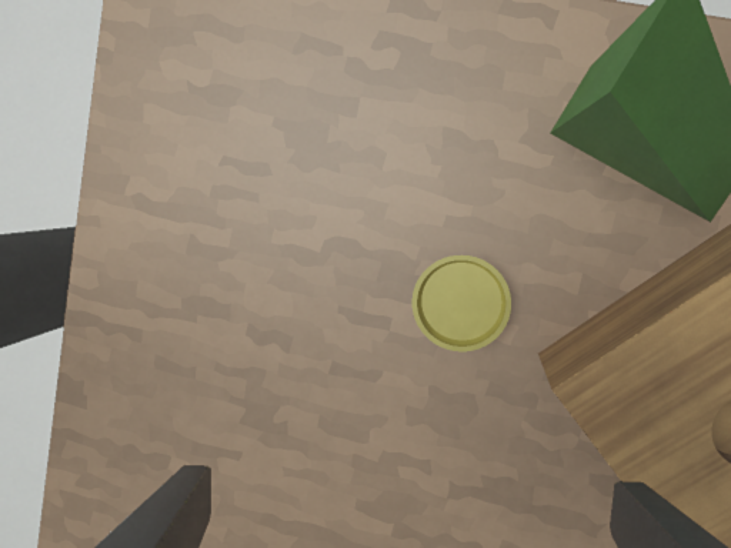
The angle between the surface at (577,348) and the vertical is 0°.
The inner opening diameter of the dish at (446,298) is 53 millimeters.
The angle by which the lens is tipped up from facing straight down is 13°.
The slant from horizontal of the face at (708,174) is 58°.
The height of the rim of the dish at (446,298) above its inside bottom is 7 millimeters.
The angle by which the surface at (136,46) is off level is 0°.
